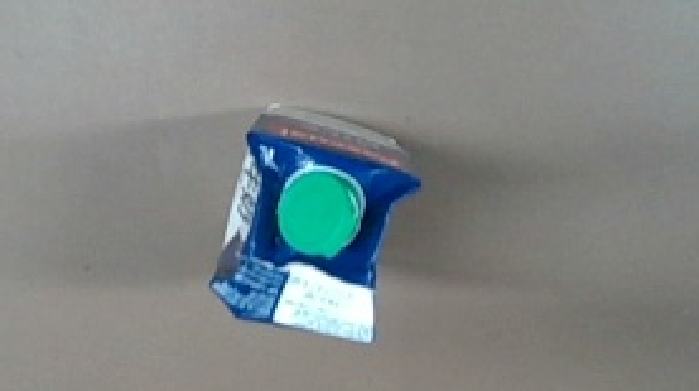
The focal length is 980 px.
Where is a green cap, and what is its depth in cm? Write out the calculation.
Pixel: (324, 200)
Opposite edges: (306, 252), (333, 171)
Apparent size = √((333 − 306)² + (252 − 171)²) = 85 px
Physical size ≈ 3.2 cm
Depth = focal length × physical size / apparent size = 980 × 3.2 / 85 = 36.9 cm
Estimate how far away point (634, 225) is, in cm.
56.3
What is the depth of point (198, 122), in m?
0.563
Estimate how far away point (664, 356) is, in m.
0.578
